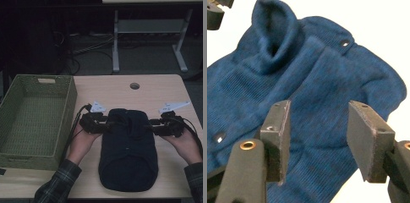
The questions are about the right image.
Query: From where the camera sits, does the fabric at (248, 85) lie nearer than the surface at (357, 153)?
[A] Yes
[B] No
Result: [B]
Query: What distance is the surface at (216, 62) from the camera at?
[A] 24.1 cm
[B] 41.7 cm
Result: [A]
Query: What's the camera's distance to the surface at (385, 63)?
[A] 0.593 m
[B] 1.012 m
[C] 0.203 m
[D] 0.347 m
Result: [C]
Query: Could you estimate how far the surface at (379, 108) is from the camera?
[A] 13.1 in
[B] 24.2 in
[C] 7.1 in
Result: [C]
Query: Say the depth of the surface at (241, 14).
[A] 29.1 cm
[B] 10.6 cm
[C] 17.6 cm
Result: [A]
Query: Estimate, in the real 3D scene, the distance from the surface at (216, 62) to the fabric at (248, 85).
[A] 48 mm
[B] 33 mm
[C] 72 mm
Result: [C]
